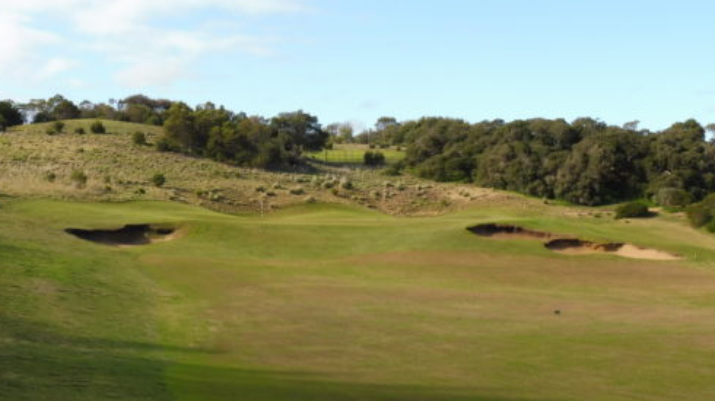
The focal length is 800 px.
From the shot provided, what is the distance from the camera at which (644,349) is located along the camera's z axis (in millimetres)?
22378

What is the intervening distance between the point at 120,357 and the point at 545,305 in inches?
694

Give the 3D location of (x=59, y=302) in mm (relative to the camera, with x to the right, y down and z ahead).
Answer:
(-9458, 3240, 25526)

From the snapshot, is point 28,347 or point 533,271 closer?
point 28,347

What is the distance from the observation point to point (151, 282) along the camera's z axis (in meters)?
34.6

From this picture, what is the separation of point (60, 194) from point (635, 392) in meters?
54.1

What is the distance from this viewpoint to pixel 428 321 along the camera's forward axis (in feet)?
89.4

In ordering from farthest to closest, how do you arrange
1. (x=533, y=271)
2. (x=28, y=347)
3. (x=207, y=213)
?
(x=207, y=213) > (x=533, y=271) > (x=28, y=347)

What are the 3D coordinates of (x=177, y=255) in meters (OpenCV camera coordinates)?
(-9.68, 2.98, 43.11)

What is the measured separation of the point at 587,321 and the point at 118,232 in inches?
1241

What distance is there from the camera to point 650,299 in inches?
1324

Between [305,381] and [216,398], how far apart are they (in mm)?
2893

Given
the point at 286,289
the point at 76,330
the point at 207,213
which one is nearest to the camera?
the point at 76,330

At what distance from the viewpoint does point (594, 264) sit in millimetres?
43646

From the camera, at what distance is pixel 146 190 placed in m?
72.6

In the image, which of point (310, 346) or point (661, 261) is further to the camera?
point (661, 261)

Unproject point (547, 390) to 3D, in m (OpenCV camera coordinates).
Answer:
(4.31, 4.30, 17.99)

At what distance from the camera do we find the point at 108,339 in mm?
21733

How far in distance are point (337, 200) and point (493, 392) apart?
6234cm

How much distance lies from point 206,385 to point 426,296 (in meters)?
17.1

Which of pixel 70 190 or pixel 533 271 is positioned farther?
pixel 70 190

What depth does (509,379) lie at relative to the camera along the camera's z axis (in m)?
19.0

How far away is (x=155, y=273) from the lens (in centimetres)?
3723
